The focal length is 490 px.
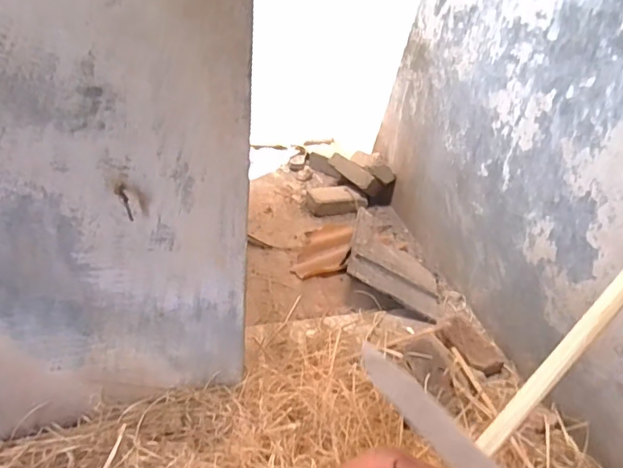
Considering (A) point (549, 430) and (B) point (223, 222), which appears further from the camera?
(A) point (549, 430)

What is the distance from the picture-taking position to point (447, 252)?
1.503 metres

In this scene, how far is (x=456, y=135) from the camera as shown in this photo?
142.0 centimetres

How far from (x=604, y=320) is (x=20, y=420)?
1023 mm

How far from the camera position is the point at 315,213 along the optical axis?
5.507 feet

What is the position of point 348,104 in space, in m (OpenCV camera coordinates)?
(0.158, -0.536, 2.064)

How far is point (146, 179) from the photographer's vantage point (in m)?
0.727

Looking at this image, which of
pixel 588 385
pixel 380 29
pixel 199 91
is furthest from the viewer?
pixel 380 29

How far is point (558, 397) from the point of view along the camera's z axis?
43.09 inches

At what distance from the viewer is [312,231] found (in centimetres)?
158.9

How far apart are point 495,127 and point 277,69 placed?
1.023 m

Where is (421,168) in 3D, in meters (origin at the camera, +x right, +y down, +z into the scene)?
(0.362, -0.211, 1.614)

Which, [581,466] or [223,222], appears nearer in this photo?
[223,222]

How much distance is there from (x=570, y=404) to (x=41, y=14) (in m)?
1.178

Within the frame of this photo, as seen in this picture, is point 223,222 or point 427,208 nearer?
point 223,222

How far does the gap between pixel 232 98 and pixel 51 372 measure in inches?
23.68

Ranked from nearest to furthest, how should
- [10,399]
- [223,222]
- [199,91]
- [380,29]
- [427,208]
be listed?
[199,91]
[223,222]
[10,399]
[427,208]
[380,29]

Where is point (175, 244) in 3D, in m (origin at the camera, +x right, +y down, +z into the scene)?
(-0.221, 0.018, 0.807)

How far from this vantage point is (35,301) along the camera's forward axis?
78.9 cm

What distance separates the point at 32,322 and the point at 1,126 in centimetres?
34.4

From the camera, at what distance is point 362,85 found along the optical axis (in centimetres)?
204.8

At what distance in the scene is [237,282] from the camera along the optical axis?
0.889m

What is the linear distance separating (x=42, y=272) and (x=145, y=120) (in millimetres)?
292
